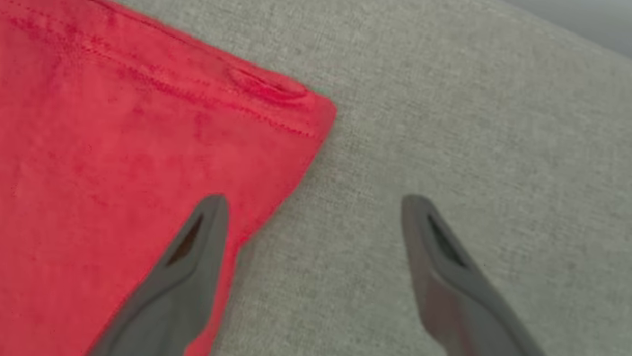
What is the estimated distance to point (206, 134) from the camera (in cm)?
16.2

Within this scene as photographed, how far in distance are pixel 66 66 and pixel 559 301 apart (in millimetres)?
205

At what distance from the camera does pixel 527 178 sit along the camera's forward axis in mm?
174

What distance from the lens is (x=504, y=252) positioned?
0.552ft

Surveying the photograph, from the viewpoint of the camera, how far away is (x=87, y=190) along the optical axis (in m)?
0.155

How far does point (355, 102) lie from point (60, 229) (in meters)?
0.116

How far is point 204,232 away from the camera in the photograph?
9.2 cm

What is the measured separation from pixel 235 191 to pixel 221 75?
0.044 meters

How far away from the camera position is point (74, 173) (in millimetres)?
155

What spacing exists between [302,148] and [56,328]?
0.347 feet

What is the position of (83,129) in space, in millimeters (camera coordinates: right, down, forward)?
(-84, -17, 158)

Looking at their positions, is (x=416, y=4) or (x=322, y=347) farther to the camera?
(x=416, y=4)

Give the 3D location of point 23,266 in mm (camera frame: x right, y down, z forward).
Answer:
(-101, 31, 149)

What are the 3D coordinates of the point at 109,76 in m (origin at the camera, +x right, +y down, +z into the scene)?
(-0.076, -0.037, 0.162)

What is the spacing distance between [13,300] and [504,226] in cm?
17.9

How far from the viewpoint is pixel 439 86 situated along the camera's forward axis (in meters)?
0.176

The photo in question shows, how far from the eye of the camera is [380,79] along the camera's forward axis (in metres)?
0.174

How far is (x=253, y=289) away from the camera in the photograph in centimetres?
15.6

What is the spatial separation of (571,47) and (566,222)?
75 mm

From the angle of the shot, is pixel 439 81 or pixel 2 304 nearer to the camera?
pixel 2 304
